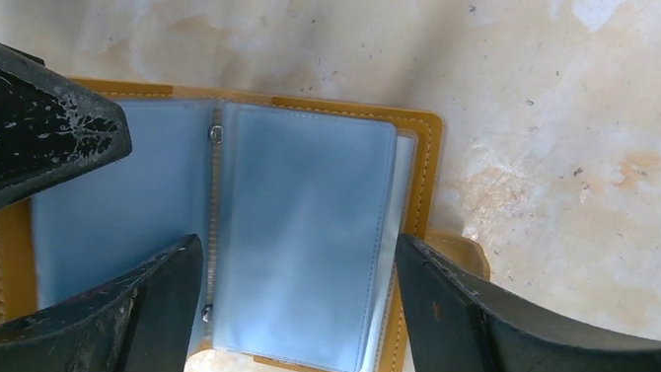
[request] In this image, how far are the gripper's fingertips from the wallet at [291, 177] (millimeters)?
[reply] 23
